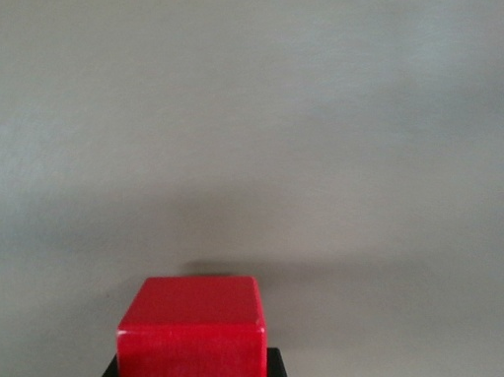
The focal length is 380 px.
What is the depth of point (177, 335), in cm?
12.4
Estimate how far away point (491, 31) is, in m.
0.159
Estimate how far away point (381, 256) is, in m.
0.182
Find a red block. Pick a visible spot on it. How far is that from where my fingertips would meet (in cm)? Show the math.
Where the fingertips would meet: pixel (199, 368), depth ≈ 16.4 cm
Red block: pixel (192, 332), depth ≈ 12.4 cm
Ahead = object depth - fingertip depth = 12.4 - 16.4 = -4.0 cm
Right of the fingertips ≈ 0.0 cm
Down from the fingertips ≈ -2.7 cm
Distance = √(ahead² + right² + down²) = √((-4.0)² + 0.0² + (-2.7)²) = 4.8 cm
